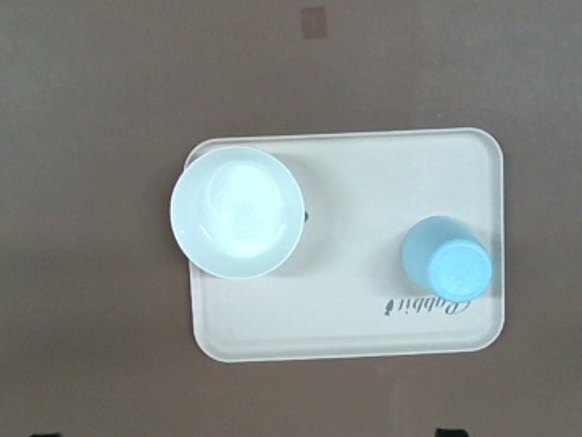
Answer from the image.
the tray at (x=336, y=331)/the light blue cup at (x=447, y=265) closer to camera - the light blue cup
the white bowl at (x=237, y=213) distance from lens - 591 millimeters
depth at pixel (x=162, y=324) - 621 millimeters
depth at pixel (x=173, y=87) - 594 millimeters
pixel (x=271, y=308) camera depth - 619 millimeters
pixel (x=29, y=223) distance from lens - 609 millimeters
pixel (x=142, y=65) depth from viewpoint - 591 millimeters
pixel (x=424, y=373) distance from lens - 628 millimeters
